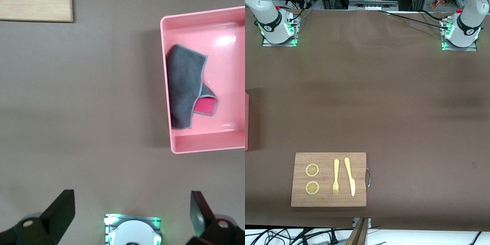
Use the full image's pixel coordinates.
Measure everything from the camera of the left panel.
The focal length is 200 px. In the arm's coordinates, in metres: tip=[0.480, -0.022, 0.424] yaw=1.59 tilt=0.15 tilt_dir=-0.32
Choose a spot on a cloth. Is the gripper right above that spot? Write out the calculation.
Cloth: pixel (183, 86)
Going straight down, the gripper lands at: (149, 106)
Error right in the image ≈ 0.091 m
Error up in the image ≈ 0.057 m
Image right, in the arm's axes = (cos(yaw), sin(yaw)) = (cos(1.59), sin(1.59)) = (-0.019, 1.000)
Image up, in the arm's axes = (-sin(yaw), cos(yaw)) = (-1.000, -0.019)
Move = error right × image right + error up × image up = 0.091 × (-0.019, 1.000) + 0.057 × (-1.000, -0.019) = (-0.059, 0.090) m
New position = tip + move = (0.480, -0.022) + (-0.059, 0.090) = (0.421, 0.068) m
Distance to move = √((-0.059)² + 0.090²) = 0.108 m
Lined up (within 0.02 m)? 0.108 ≥ 0.02, so no
